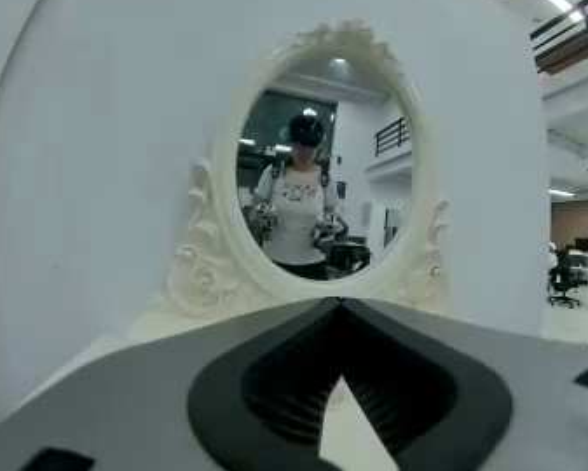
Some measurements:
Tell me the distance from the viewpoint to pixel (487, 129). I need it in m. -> About 0.658 m
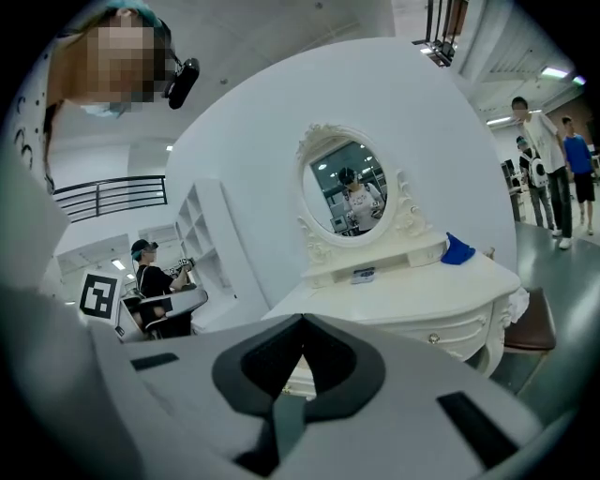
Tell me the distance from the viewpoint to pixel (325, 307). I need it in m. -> About 0.552 m
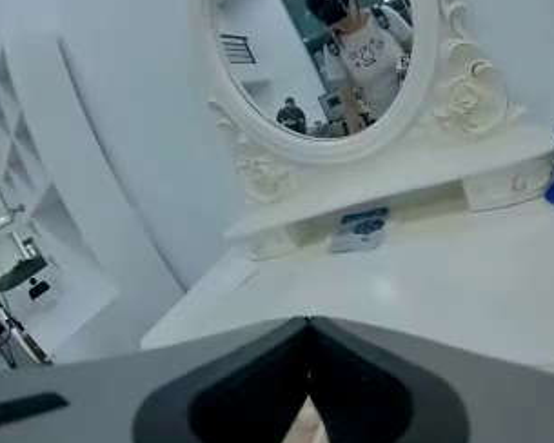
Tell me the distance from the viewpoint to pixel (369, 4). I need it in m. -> About 0.424 m
